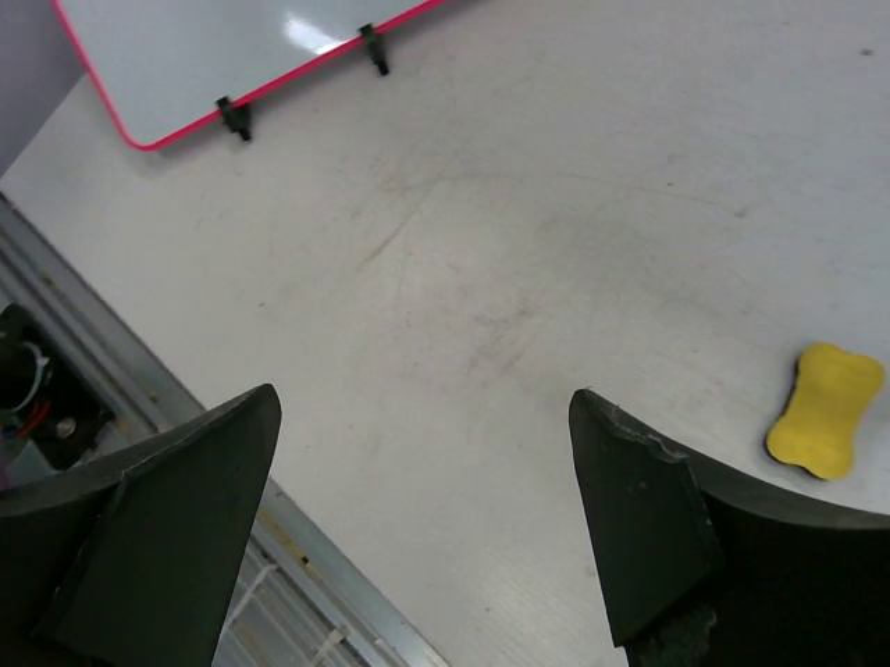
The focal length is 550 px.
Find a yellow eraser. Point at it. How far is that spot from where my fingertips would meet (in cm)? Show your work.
Where the fingertips would meet: pixel (422, 402), depth ≈ 14.9 cm
Yellow eraser: pixel (823, 412), depth ≈ 29.2 cm
Forward = object depth − fingertip depth = 29.2 − 14.9 = 14.3 cm
Right of the fingertips ≈ 21.2 cm
Down from the fingertips ≈ 2.2 cm
Straight-line distance = √(forward² + right² + down²) = √(14.3² + 21.2² + 2.2²) = 25.7 cm
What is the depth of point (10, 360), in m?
0.468
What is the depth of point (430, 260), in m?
0.419
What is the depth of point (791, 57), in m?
0.373
